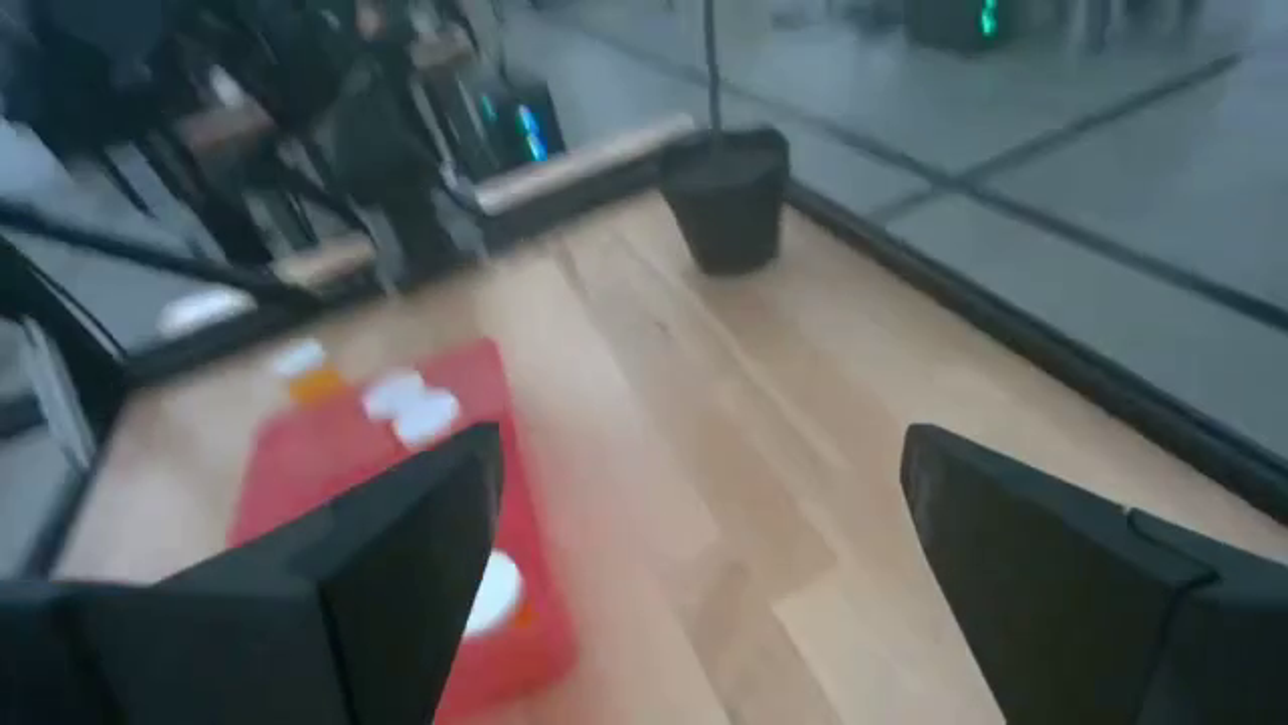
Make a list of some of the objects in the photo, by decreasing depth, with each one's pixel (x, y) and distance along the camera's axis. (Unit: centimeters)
1. white round lid: [300, 357], 53.9 cm
2. black plastic cup: [725, 198], 53.4 cm
3. orange bottle: [304, 367], 52.9 cm
4. red tray: [304, 458], 47.9 cm
5. white round lid: [389, 395], 46.6 cm
6. white round lid: [417, 421], 43.5 cm

